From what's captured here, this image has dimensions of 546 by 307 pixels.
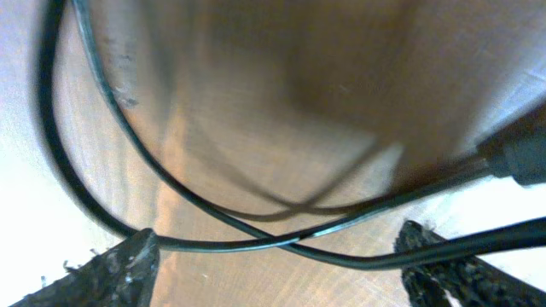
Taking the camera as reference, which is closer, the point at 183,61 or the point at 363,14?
the point at 363,14

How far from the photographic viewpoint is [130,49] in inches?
5.13

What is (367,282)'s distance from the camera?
0.139 meters

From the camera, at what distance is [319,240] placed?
139 millimetres

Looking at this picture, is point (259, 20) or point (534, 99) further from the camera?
point (259, 20)

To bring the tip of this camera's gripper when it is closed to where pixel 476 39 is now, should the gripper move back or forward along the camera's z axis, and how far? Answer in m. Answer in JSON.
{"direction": "back", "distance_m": 0.019}

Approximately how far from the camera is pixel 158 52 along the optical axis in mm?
124

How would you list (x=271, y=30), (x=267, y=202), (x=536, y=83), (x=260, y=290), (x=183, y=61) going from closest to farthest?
(x=536, y=83) → (x=271, y=30) → (x=183, y=61) → (x=267, y=202) → (x=260, y=290)

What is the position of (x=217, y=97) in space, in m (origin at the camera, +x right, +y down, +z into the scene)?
(-0.023, -0.024, 0.122)

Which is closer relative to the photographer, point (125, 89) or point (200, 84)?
point (200, 84)

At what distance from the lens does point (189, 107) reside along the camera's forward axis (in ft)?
0.434

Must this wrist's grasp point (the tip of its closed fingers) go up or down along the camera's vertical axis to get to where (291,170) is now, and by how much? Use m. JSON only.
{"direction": "up", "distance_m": 0.026}

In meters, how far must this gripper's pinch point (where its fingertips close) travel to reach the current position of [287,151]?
0.045

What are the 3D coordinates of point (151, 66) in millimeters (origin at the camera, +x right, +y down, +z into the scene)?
(-56, -40, 130)

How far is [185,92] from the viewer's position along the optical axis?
0.129m

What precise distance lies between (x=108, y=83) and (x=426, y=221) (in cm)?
16.7

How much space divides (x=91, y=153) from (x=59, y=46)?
0.232 ft

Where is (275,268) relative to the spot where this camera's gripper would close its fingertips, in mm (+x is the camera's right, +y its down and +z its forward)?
(3, 34, 70)

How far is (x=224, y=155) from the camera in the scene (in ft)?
0.452

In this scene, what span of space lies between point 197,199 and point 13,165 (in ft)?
0.731

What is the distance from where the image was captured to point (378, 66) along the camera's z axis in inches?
3.53

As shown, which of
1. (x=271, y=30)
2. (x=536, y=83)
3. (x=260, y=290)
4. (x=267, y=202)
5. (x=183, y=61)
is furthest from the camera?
(x=260, y=290)

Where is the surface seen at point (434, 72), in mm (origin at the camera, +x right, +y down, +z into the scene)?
(50, -24, 84)

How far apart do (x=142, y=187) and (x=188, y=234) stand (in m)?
0.044

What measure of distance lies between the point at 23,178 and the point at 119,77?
211 mm

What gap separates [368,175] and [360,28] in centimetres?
5.5

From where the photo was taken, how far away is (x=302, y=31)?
0.094m
